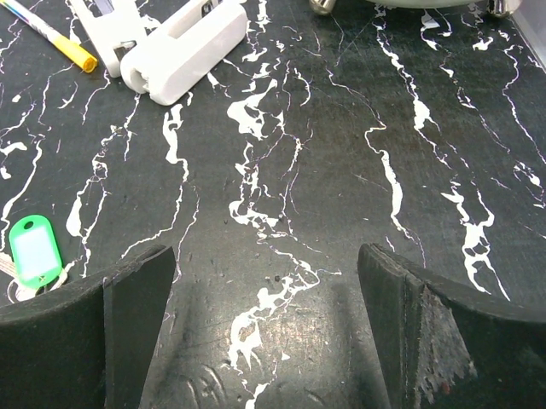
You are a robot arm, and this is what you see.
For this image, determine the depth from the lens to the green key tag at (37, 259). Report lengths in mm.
186

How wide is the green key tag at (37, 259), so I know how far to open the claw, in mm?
23

